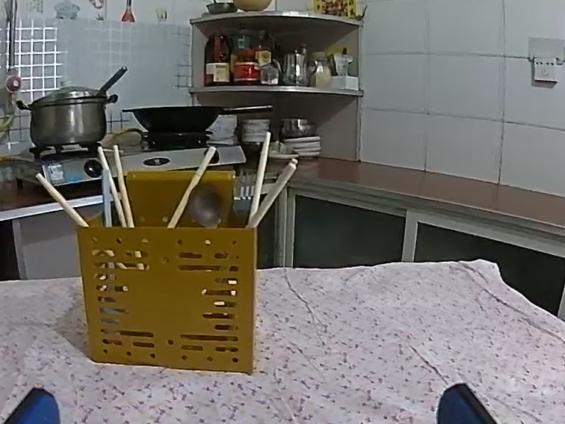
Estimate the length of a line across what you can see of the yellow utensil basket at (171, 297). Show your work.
Real size ≈ 14.8 cm
Edges: (84, 293), (254, 300)
Size in the image = √((254 - 84)² + (300 - 293)²) = 170 px
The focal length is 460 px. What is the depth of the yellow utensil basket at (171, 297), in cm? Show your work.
Distance from the camera = focal length · real size / size in the image = 460 · 14.8 / 170 = 40.0 cm
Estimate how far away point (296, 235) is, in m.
1.614
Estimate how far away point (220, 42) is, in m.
1.844
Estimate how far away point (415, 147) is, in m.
1.750
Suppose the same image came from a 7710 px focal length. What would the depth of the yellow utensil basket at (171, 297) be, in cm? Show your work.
Distance from the camera = focal length · real size / size in the image = 7710 · 14.8 / 170 = 671.2 cm
